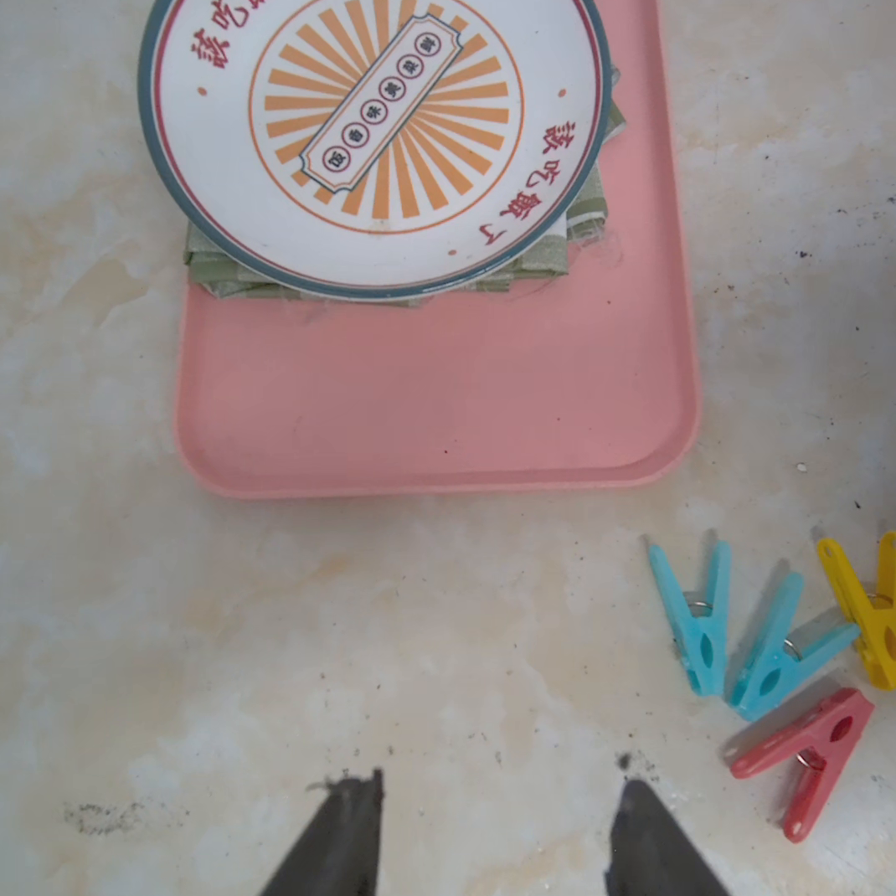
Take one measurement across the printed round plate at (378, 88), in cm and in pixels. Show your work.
Physical size ≈ 19.0 cm
Edge pixels: (142, 121), (605, 121)
Size in pixels = 605 - 142 = 463 px
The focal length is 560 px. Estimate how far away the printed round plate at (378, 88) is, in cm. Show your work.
Distance = focal length * physical size / size in pixels = 560 * 19.0 / 463 = 23.0 cm
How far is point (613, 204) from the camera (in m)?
0.257
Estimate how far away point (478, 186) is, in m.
0.247
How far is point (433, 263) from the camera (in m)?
0.232
